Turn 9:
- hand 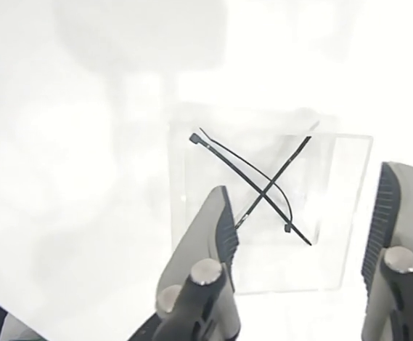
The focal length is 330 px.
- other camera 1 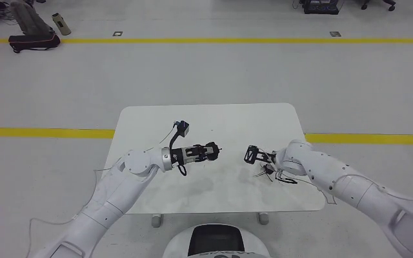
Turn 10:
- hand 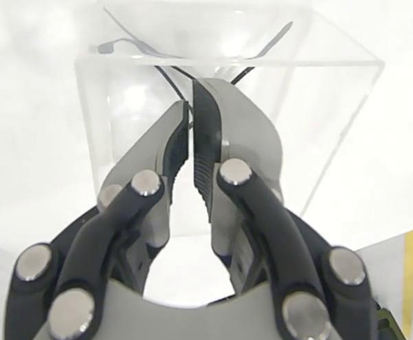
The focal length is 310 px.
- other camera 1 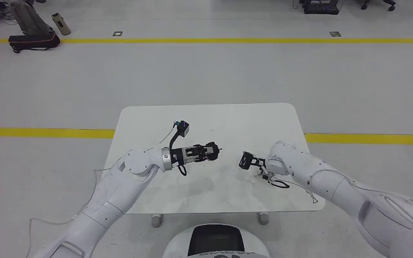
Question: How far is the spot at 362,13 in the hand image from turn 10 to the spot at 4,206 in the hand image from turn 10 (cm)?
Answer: 21.6 cm

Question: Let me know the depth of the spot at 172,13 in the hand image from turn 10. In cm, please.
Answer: It's 11.1 cm away.

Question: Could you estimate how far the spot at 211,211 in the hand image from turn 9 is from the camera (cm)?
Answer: The depth is 11.4 cm.

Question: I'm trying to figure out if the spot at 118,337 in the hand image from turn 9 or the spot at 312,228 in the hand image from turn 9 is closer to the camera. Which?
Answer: The spot at 312,228 in the hand image from turn 9 is the nearer one.

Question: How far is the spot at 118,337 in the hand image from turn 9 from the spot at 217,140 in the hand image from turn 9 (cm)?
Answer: roughly 15.6 cm

